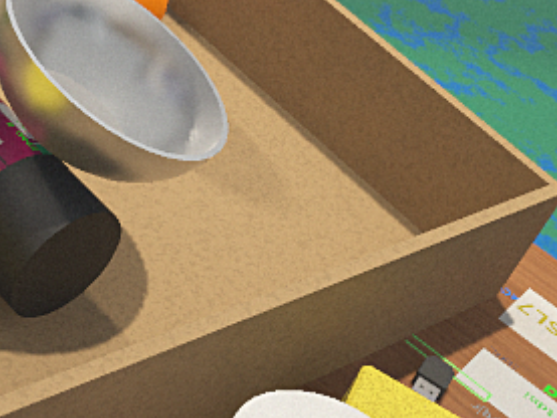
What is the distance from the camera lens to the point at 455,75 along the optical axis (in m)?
2.930

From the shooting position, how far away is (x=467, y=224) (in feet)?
2.322

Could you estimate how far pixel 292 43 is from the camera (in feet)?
2.809

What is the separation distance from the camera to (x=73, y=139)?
0.604 metres

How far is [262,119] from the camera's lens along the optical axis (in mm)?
851

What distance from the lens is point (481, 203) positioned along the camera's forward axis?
2.623 feet

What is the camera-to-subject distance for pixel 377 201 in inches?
32.78
